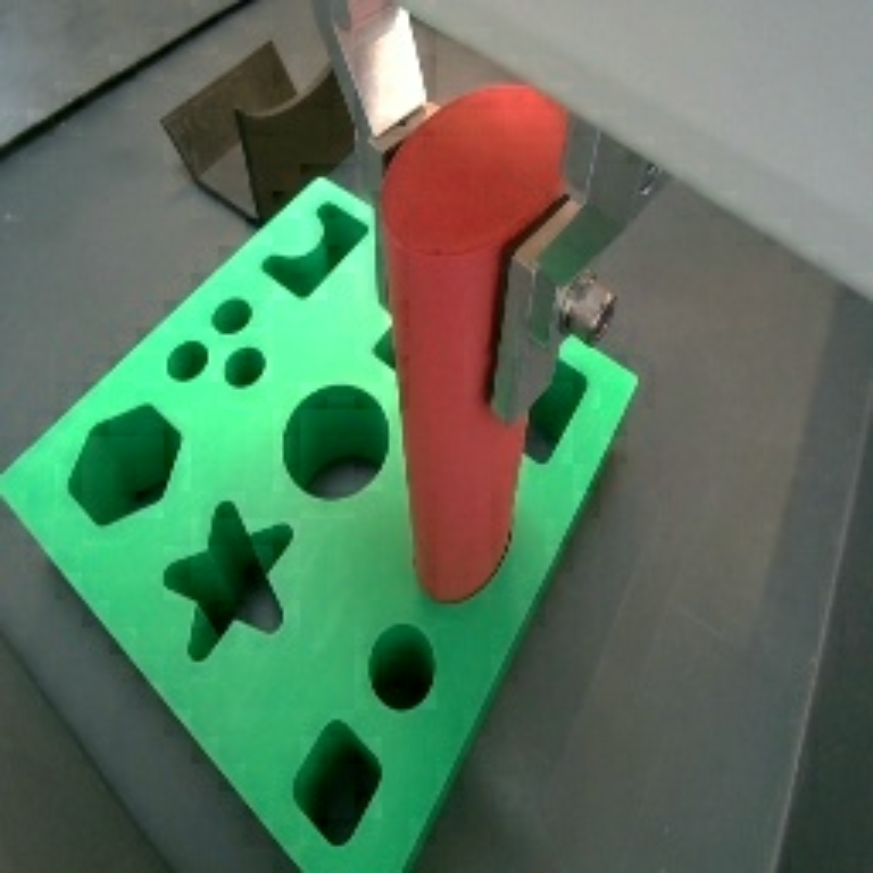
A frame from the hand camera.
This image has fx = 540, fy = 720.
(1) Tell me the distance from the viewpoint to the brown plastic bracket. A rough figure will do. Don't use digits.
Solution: Three hundred sixty-three millimetres
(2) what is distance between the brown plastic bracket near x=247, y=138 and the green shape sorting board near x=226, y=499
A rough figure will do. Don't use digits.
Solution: Two hundred twelve millimetres
